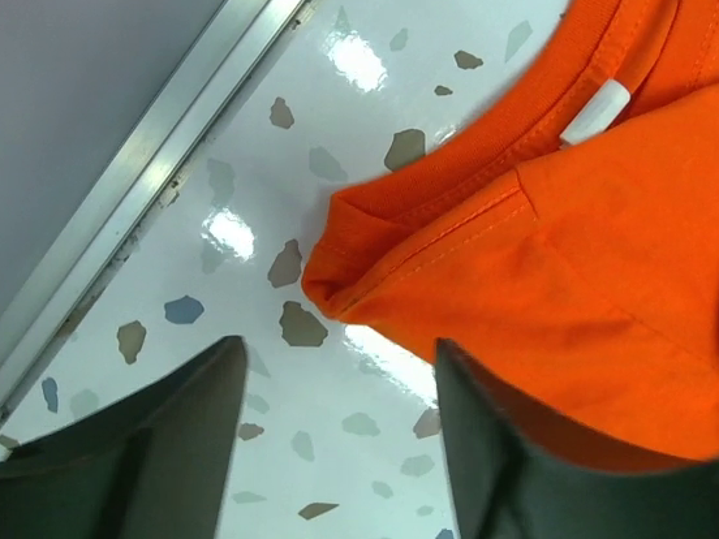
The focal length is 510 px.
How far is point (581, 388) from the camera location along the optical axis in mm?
213

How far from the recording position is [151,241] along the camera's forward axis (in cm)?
19.9

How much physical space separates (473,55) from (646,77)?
2.57 inches

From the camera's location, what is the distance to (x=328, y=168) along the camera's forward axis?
0.635 feet

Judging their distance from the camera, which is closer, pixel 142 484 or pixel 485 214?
pixel 142 484

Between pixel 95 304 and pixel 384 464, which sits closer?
pixel 95 304

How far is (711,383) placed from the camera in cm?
21.4

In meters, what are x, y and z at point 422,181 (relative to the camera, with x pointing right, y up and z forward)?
(0.024, 0.033, 0.192)

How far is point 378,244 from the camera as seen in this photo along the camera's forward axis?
194mm

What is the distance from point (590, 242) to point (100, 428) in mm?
179

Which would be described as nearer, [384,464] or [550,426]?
[550,426]

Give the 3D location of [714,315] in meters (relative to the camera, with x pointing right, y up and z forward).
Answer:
(0.147, -0.019, 0.206)

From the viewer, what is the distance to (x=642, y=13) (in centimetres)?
17.9

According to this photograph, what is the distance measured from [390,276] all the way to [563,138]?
0.081 metres

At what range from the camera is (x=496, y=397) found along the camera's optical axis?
0.318 ft

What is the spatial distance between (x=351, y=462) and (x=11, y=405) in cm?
15.2

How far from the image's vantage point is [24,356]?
221mm

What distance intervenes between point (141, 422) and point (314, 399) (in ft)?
0.457

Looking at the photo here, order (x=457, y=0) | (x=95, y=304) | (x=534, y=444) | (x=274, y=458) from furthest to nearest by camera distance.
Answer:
(x=274, y=458), (x=95, y=304), (x=457, y=0), (x=534, y=444)

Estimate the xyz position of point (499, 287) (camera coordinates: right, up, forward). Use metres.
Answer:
(0.055, -0.007, 0.198)

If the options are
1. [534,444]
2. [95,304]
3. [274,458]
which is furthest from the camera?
[274,458]

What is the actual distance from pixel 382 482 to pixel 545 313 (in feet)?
0.353

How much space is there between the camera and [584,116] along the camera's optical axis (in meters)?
0.181
